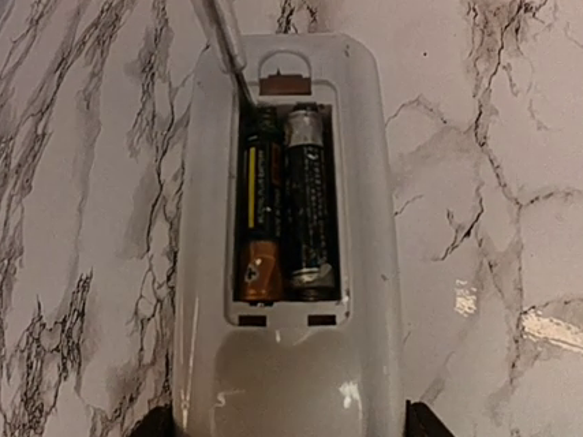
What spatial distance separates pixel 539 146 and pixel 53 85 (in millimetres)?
331

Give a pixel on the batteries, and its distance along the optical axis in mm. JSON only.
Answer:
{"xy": [306, 201], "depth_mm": 98}

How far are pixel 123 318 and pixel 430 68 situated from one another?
200 millimetres

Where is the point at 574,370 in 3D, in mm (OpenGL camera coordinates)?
(104, -57, -143)

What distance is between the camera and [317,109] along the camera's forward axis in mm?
107

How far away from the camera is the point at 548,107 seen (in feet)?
0.542

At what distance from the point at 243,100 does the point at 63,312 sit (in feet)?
0.714

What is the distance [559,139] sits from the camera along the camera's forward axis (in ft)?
0.530

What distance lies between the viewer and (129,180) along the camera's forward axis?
254 millimetres

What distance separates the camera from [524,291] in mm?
157

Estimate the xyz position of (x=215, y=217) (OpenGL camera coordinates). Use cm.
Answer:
(-1.6, 0.0, -9.6)

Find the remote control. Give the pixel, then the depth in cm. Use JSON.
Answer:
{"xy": [290, 400], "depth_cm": 8.3}

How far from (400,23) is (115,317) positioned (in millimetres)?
213

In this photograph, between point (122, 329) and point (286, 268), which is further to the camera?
point (122, 329)

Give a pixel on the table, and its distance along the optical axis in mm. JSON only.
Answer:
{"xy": [549, 58], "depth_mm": 168}

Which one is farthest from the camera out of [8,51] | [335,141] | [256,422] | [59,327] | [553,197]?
[8,51]

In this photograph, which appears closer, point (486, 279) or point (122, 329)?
point (486, 279)

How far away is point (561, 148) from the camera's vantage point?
0.160 m

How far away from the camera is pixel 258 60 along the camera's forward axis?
0.109 m

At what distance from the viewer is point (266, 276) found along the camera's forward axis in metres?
0.093
